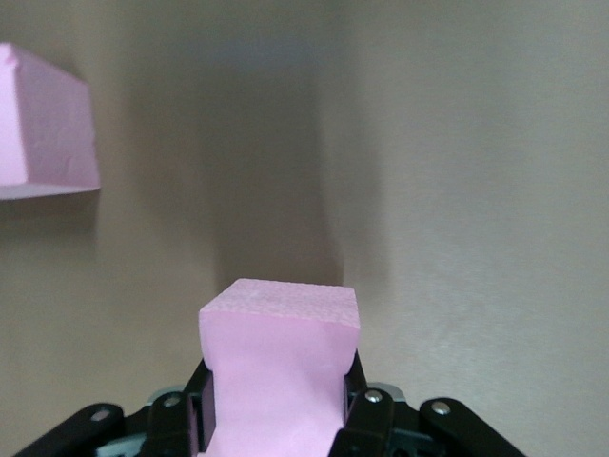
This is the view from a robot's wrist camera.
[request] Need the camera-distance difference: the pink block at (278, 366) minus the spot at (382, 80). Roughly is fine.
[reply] -7 centimetres
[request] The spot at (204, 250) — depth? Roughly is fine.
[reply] 22 centimetres
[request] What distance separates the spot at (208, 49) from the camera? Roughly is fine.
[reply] 21 centimetres
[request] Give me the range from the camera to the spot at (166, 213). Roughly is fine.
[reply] 22 centimetres
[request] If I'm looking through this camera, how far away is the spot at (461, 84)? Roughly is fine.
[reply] 19 centimetres
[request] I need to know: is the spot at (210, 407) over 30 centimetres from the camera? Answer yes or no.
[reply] no
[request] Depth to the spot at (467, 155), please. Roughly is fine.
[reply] 19 centimetres
